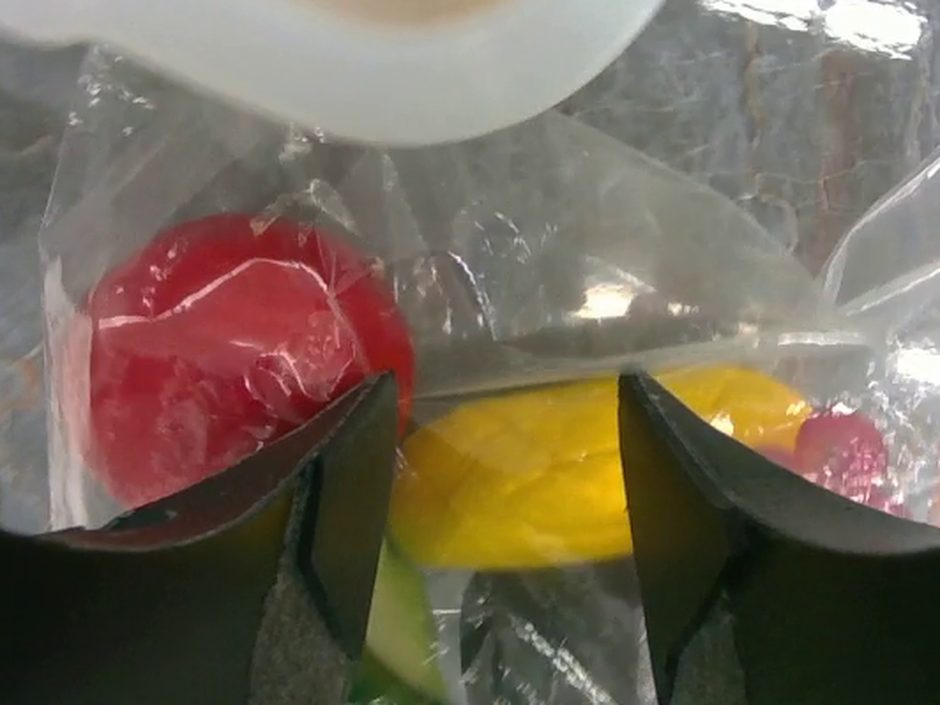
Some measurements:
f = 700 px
TCP lateral offset to the white basket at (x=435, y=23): Left: 8 mm.
Euclidean distance to the yellow food at (x=506, y=485) from fingertips: 34 mm.
